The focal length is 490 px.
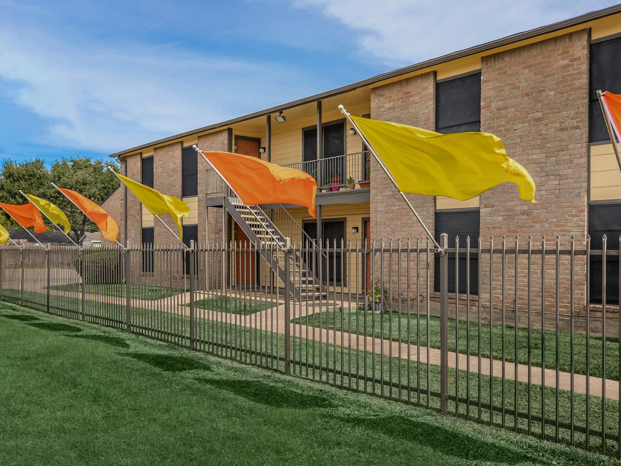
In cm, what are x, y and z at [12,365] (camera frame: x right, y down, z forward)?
(-452, 201, 737)

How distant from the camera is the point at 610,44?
1016 centimetres

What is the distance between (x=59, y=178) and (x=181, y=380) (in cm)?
5084

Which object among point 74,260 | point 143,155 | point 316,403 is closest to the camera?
point 316,403

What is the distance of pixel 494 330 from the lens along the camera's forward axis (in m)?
10.0

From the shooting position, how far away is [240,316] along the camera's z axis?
7.12 m

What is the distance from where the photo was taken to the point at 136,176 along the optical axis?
23.6 m

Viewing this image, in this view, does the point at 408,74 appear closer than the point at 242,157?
No

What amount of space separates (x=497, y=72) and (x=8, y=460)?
11.7 metres

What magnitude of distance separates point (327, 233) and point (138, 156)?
11.2 metres

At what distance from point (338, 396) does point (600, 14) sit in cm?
908

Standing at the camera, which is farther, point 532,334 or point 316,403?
point 532,334

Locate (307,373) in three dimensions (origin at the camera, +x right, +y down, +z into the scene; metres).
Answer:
(-0.05, 1.96, 6.88)

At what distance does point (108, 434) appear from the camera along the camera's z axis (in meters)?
4.74

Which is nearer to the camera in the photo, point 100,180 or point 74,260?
point 74,260

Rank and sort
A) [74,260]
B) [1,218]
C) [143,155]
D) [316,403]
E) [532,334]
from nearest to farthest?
[316,403] → [532,334] → [74,260] → [143,155] → [1,218]

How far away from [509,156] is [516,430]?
7932mm

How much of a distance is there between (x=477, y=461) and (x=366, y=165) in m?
12.1

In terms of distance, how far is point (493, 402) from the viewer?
5.78m

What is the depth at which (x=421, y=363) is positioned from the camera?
24.3ft

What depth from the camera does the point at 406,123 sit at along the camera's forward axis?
1334 centimetres

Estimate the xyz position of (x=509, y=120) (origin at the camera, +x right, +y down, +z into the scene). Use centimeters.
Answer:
(459, -261, 1144)

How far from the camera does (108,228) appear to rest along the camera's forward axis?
1188cm
